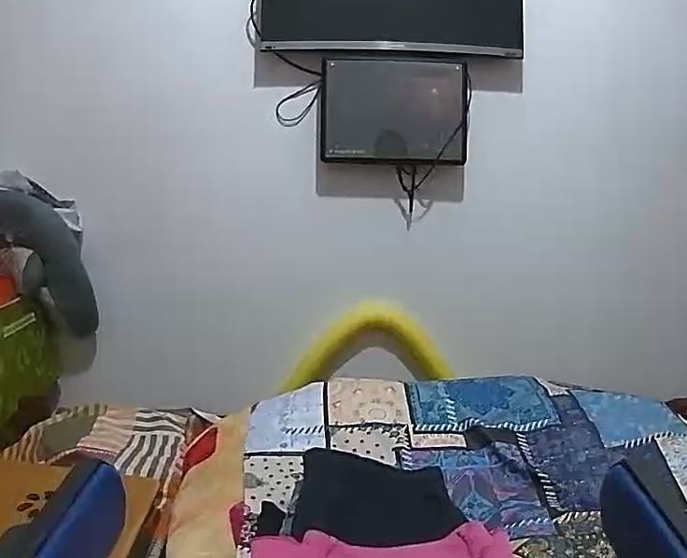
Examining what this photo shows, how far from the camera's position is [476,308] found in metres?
1.685

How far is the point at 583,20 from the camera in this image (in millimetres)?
1511

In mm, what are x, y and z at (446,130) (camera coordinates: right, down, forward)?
(278, -407, 1513)

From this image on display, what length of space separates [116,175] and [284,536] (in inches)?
53.74

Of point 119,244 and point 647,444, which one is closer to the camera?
point 647,444

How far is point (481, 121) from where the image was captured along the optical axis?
62.18 inches

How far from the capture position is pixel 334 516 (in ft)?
1.947

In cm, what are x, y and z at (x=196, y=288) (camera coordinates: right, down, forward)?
(-43.9, 2.7, 168.2)

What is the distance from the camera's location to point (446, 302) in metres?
1.682

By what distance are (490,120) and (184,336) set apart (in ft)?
3.655

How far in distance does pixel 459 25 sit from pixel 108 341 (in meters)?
1.416

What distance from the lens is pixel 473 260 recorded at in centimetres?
165.7

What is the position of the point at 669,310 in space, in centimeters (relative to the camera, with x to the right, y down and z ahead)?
(107.9, 9.5, 168.5)

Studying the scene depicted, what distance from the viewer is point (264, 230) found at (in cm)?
164.9

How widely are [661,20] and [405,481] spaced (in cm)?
165.8

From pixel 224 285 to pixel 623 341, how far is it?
1.277 m

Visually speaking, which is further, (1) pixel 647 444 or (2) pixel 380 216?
(2) pixel 380 216

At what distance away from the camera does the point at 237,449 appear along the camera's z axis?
84.1cm

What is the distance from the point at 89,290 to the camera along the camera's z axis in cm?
160.8

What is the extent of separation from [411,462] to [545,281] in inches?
40.55

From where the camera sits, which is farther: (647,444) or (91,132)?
(91,132)
